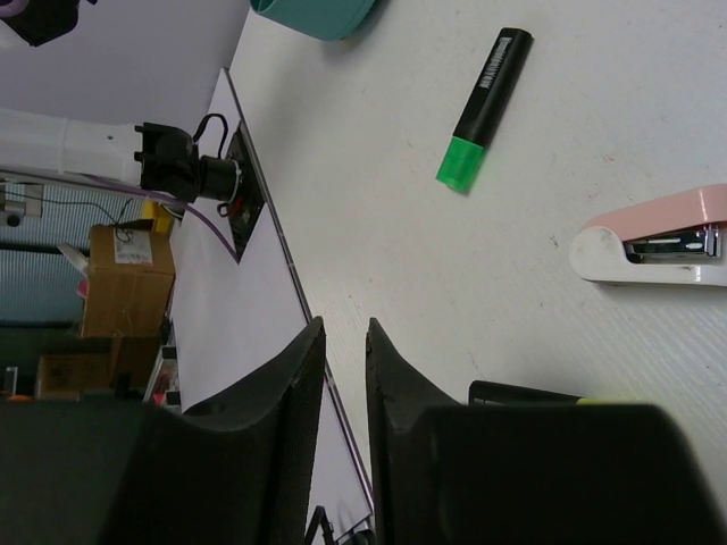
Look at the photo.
If you stretched a string from the spot at pixel (325,63) straight to the spot at pixel (640,294), how long would it be, in mm? Tell me briefly. -> I'd say 426 mm.
Hey, which is nearer the camera, the spot at pixel (325,63) or the spot at pixel (407,116)? Tell me briefly. -> It looks like the spot at pixel (407,116) is nearer.
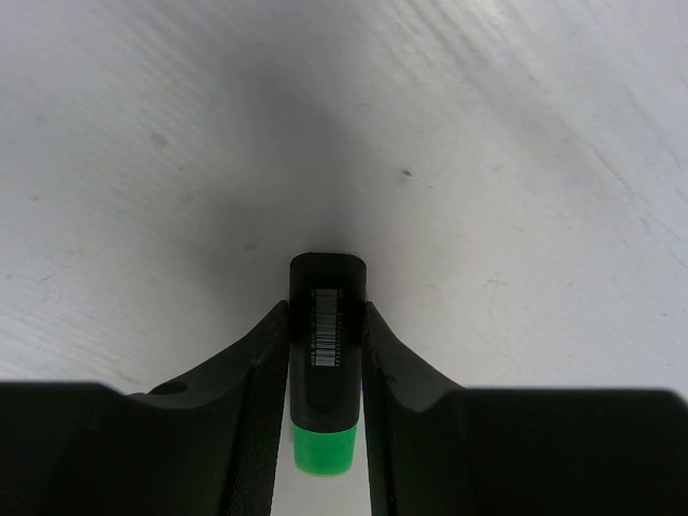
If you stretched a string from the spot at pixel (27,63) straight to the spot at pixel (595,144), how long would it be, in mm? Tell me briefly. -> I'd say 154 mm.
Hey, which is nearer the camera, the spot at pixel (20,467) or the spot at pixel (283,17)? Tell me briefly. -> It looks like the spot at pixel (20,467) is nearer.
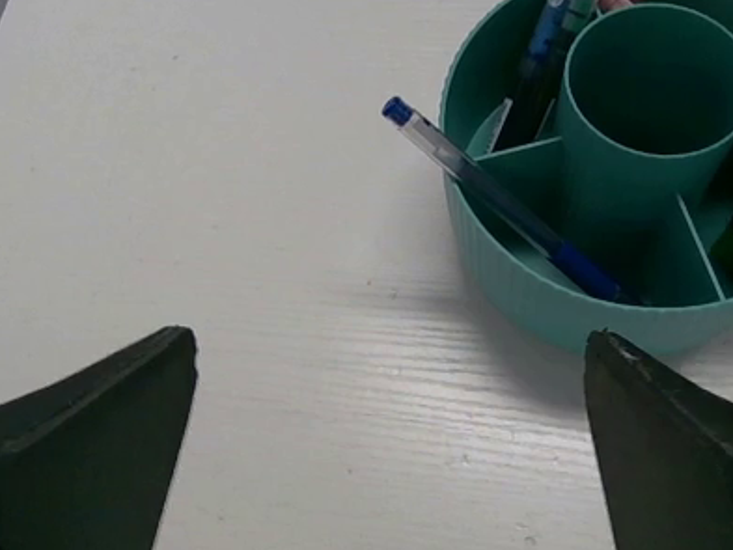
If you stretched a string from the spot at pixel (485,125) straight to the spot at pixel (562,30), how long would it be, in mm? Tell me briefly. -> I'd say 50 mm.
Hey, which is nearer the camera, the spot at pixel (538,58) or the spot at pixel (304,368)? Tell me briefly. -> It looks like the spot at pixel (538,58) is nearer.
